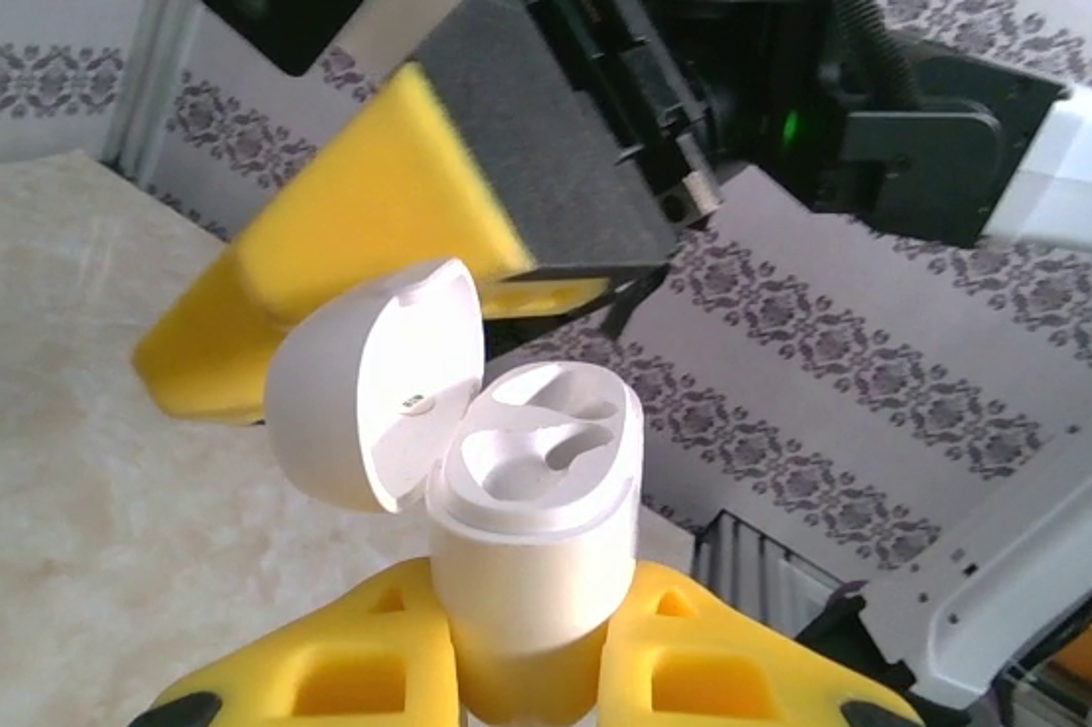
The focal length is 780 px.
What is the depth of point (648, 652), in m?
0.070
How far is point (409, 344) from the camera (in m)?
0.082
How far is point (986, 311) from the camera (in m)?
0.667
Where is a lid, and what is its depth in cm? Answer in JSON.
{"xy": [372, 382], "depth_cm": 7.4}
